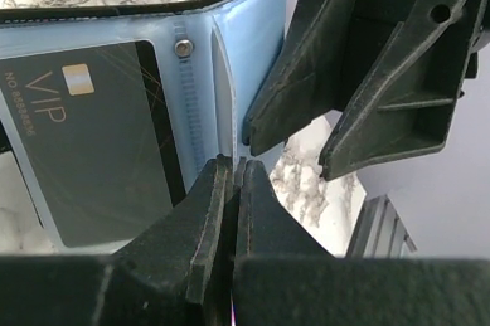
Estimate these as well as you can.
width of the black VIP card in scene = 5.5 cm
